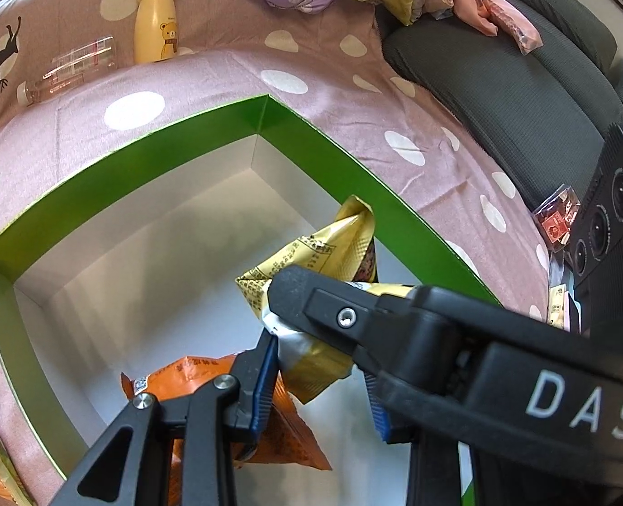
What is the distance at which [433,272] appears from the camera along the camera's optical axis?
0.506 feet

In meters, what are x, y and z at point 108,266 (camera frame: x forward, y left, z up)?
(0.141, 0.128, -0.007)

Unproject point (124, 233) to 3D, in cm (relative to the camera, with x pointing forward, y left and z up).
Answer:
(14.8, 12.0, 1.3)

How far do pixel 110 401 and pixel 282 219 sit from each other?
0.552ft

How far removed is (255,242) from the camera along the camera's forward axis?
18.6 cm

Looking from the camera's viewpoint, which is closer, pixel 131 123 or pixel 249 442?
pixel 249 442

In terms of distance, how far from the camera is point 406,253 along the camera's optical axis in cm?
16.0

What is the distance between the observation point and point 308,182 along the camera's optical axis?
18.3cm

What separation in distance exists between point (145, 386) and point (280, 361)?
0.063 m

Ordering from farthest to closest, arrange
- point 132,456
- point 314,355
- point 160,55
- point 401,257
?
point 160,55 → point 401,257 → point 314,355 → point 132,456

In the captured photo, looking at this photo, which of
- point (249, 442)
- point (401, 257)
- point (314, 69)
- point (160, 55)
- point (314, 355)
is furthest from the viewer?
point (314, 69)

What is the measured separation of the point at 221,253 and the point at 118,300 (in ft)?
0.242

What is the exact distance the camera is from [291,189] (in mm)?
200

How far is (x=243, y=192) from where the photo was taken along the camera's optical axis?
203 mm

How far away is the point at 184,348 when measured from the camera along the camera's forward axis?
0.136 m

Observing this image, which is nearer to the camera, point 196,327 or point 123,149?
point 123,149

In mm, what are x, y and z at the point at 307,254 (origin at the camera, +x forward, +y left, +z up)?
(103, 2, -1)

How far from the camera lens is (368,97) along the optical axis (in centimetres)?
38.9

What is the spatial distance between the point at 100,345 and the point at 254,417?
116mm

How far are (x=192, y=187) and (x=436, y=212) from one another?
246 millimetres

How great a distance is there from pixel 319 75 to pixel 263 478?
18.89 inches

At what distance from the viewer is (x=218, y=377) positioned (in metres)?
0.078

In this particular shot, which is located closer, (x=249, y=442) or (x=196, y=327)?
(x=249, y=442)
